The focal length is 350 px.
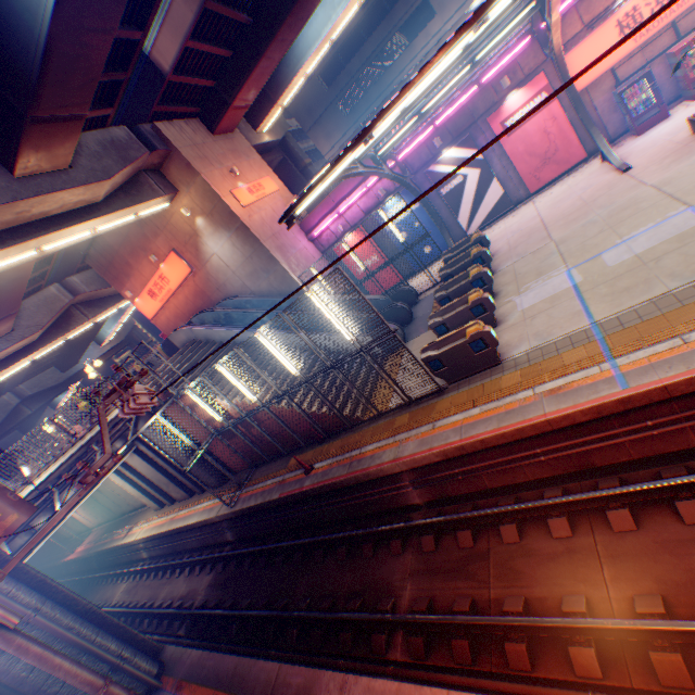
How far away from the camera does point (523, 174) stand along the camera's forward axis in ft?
57.1

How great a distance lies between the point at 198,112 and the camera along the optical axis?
19.5m

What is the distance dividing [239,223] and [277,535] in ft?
50.7

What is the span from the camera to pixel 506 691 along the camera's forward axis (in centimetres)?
562

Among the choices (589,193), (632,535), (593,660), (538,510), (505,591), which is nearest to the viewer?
(593,660)

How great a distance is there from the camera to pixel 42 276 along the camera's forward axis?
74.8 ft

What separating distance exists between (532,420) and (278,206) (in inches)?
777

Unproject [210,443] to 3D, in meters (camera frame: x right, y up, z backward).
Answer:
(-6.01, -4.20, -15.20)

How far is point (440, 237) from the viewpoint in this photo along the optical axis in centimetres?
2031

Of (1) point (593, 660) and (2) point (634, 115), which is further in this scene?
(2) point (634, 115)

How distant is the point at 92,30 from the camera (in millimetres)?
9648

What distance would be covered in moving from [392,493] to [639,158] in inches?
606

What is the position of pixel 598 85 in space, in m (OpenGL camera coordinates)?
(10.83, 11.30, -14.97)

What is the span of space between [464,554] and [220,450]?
497 inches

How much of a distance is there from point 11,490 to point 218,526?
12.3 meters

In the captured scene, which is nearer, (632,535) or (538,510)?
(632,535)

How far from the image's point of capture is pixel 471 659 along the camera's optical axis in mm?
6094

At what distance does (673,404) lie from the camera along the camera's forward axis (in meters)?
6.29

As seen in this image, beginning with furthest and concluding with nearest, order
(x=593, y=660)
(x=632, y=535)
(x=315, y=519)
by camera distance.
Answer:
(x=315, y=519) > (x=632, y=535) > (x=593, y=660)

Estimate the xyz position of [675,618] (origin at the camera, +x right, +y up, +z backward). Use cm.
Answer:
(458, -378, -485)

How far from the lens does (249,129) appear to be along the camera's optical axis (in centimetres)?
2414

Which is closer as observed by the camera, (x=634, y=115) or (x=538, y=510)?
(x=538, y=510)

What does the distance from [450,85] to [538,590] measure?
15.8m
